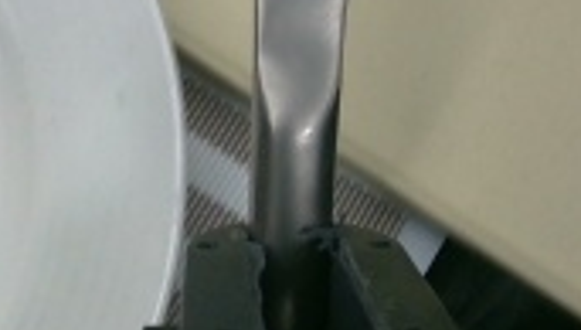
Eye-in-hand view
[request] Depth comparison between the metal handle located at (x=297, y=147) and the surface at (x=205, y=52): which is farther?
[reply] It's the surface at (x=205, y=52).
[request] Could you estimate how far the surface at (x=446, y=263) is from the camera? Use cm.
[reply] Roughly 18.0 cm.
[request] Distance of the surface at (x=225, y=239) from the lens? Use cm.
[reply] Roughly 10.4 cm.
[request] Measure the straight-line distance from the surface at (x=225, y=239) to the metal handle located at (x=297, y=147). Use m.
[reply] Around 0.018 m, point to point.
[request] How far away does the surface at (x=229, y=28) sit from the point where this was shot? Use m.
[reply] Roughly 0.187 m from the viewpoint.
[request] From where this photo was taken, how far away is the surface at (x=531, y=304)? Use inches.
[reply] Somewhere near 7.2 in.
